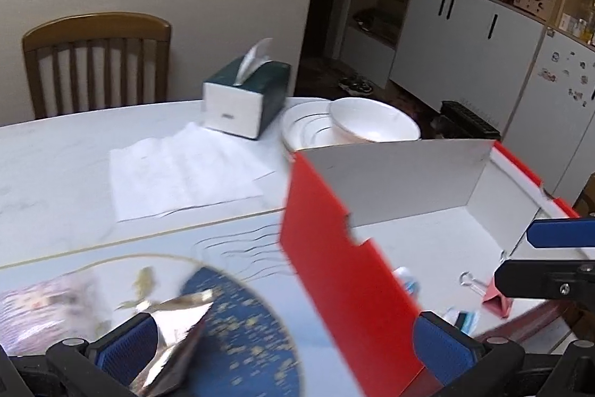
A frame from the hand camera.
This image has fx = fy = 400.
1. Approaching the pale patterned packet seen at x=41, y=314 to sweep it apart from the silver foil wrapper: come at it from the left or right, in camera terms?
1) right 2) left
1)
2. To help a person at the camera spot the pale patterned packet seen at x=41, y=314, should I tell them it's right or left of the silver foil wrapper?
1) right 2) left
2)
